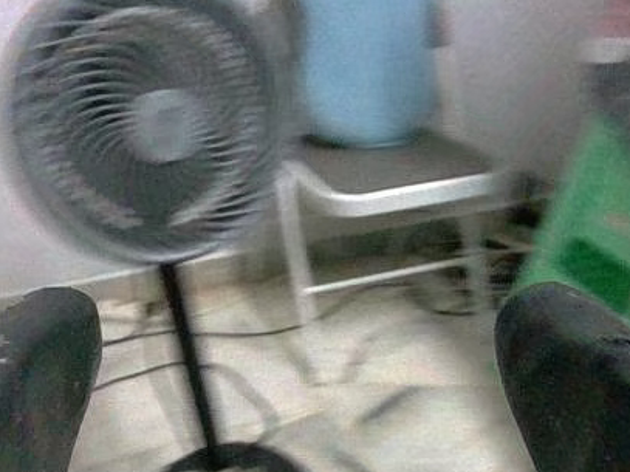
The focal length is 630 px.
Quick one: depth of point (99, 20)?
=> About 51.4 cm.
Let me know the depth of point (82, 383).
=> It's 8.9 cm away.
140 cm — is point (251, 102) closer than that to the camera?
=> Yep
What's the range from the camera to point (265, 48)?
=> It's about 57.1 cm away.
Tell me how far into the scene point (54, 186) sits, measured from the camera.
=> About 52.2 cm from the camera.
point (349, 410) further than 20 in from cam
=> Yep
